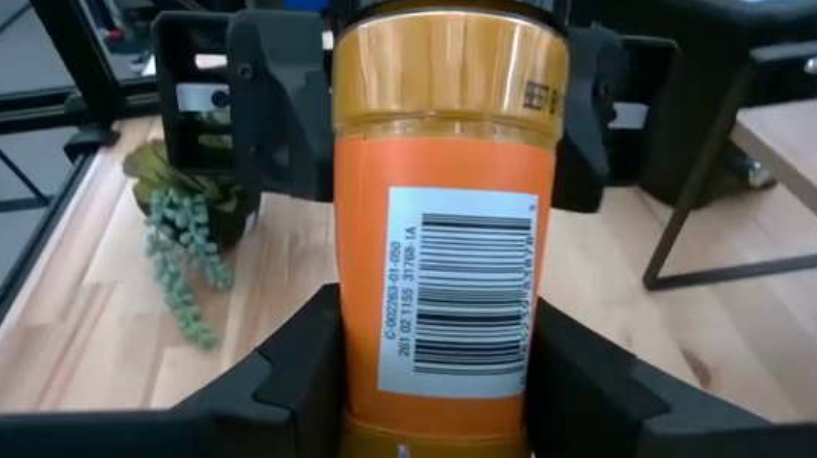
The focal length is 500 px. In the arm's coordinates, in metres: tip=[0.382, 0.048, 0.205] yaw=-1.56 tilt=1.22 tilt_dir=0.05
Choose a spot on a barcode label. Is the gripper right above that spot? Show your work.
Barcode label: pixel (458, 303)
Where the gripper would land: (431, 311)
Error right in the image ≈ 0.005 m
Error up in the image ≈ -0.020 m
Image right, in the arm's axes = (cos(yaw), sin(yaw)) = (cos(-1.56), sin(-1.56)) = (0.011, -1.000)
Image up, in the arm's axes = (-sin(yaw), cos(yaw)) = (1.000, 0.011)
Move = error right × image right + error up × image up = 0.005 × (0.011, -1.000) + (-0.020) × (1.000, 0.011) = (-0.020, -0.005) m
Target = tip + move = (0.382, 0.048) + (-0.020, -0.005) = (0.362, 0.043) m
Length of the move = √((-0.020)² + (-0.005)²) = 0.021 m
Lined up (within 0.02 m)? 0.021 ≥ 0.02, so no
